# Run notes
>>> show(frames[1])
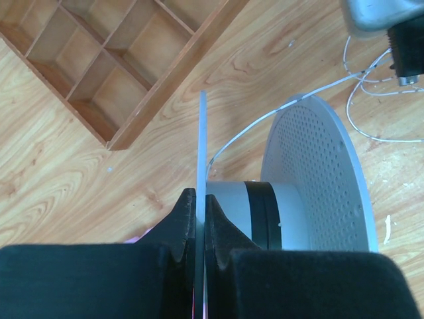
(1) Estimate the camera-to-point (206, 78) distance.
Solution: 36.7 cm
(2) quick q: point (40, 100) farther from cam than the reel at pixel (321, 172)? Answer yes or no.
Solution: yes
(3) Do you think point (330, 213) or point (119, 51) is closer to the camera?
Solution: point (330, 213)
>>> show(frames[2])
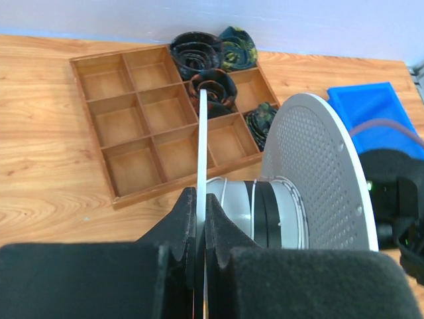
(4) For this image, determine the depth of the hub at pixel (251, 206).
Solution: 16.5 cm
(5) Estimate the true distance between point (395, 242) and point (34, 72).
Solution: 59.9 cm
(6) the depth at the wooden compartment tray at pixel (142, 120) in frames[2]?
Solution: 49.7 cm
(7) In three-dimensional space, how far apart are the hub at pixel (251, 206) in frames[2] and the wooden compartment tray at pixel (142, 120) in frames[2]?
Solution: 37.4 cm
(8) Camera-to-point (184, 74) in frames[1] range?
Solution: 36.5 cm
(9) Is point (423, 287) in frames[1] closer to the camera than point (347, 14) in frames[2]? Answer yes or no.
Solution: yes
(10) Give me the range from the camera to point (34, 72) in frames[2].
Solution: 49.4 cm
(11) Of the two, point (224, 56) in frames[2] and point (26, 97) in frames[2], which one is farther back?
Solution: point (224, 56) in frames[2]
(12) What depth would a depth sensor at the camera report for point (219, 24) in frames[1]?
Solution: 33.3 cm
